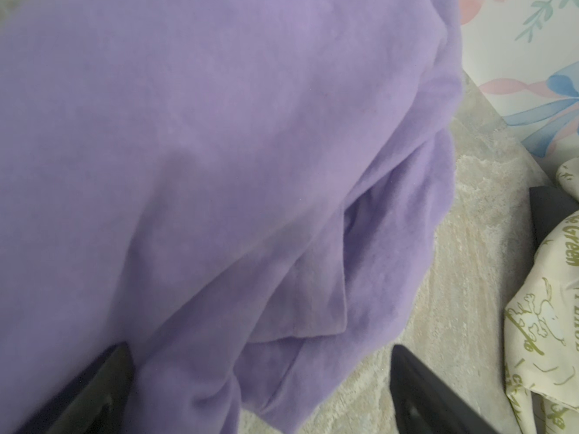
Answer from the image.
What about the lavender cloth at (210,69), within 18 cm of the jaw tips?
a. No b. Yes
b
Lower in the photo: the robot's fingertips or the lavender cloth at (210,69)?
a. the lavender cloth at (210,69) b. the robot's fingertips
b
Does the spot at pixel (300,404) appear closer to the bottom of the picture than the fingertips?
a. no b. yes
b
